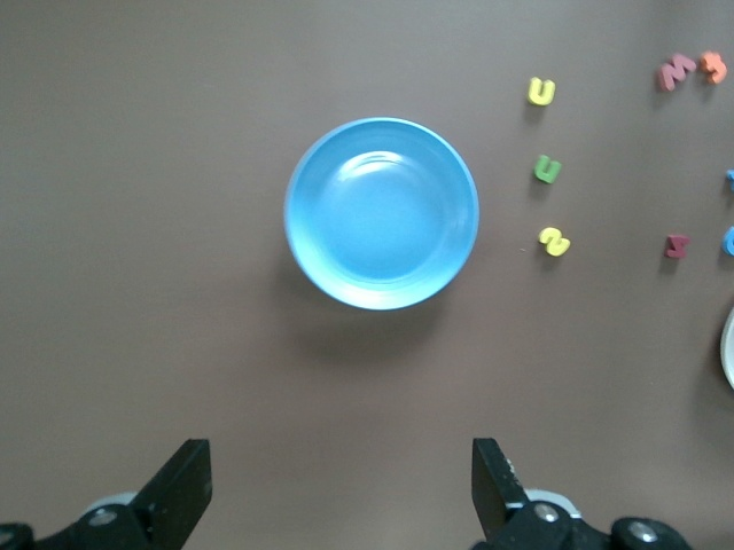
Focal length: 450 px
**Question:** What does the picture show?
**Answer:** A round blue dish and several small colourful letter- or number-shaped pieces lie on a grey-brown surface, with two black gripper fingers at the bottom edge.

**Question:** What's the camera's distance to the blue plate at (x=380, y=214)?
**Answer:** 0.476 m

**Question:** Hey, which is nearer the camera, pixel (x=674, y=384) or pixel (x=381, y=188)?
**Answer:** pixel (x=381, y=188)

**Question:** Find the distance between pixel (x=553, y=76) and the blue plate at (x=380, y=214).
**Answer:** 0.231 m

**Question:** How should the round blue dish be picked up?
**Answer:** Grip it gently by the rim and keep it level as you lift.

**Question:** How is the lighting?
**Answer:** Soft overhead light, with gentle shadows

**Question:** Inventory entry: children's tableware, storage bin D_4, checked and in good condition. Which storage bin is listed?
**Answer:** Bin D_4

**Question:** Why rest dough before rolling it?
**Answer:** Resting relaxes the gluten, so the dough rolls out without springing back.

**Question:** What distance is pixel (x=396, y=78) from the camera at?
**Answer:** 0.453 m

